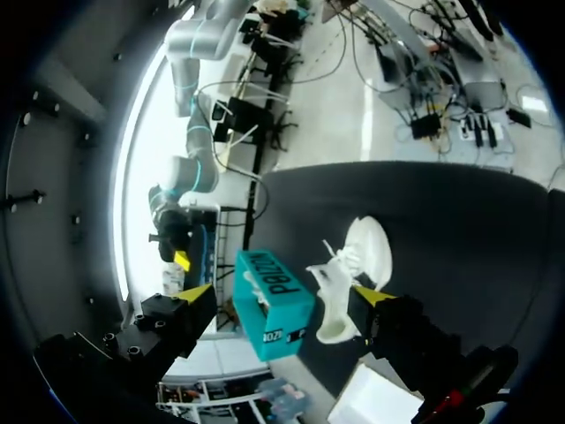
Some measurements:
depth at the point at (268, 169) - 2.94 m.
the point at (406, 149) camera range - 0.89 m.
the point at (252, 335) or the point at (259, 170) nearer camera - The point at (252, 335).
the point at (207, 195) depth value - 2.99 m.
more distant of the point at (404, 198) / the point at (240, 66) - The point at (240, 66).
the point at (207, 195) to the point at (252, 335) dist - 2.75 m.
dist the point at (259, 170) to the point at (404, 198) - 3.23 m.
